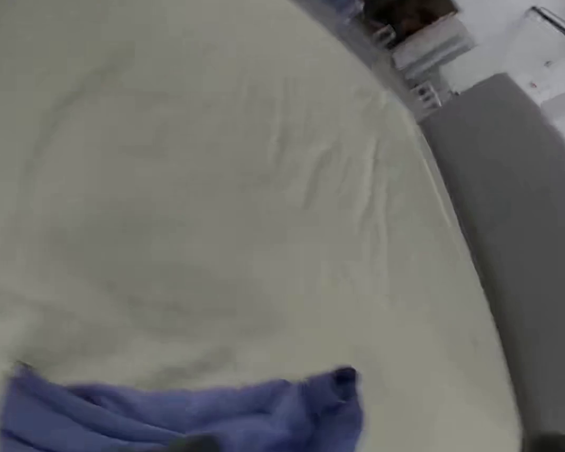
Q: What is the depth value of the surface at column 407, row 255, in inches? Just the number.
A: 21.8
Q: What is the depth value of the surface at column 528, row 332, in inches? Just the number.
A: 22.6
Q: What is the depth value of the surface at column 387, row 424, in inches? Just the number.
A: 11.8
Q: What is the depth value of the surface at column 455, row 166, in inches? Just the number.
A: 40.7
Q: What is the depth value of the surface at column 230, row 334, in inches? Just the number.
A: 10.2
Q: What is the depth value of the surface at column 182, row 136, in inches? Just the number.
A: 13.6
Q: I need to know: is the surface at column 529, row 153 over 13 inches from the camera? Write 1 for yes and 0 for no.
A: 1
